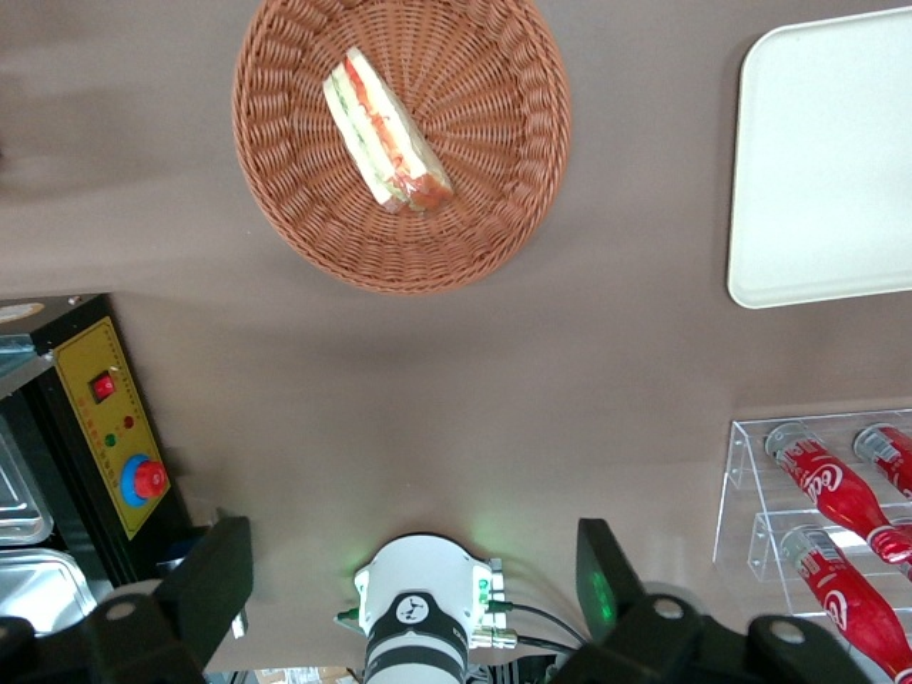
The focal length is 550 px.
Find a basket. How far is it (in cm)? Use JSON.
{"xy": [485, 214], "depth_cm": 54.6}
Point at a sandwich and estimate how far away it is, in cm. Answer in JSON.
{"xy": [382, 131], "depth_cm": 43.8}
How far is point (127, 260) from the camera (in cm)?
58.5
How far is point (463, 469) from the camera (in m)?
0.694
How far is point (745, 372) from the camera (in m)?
0.633
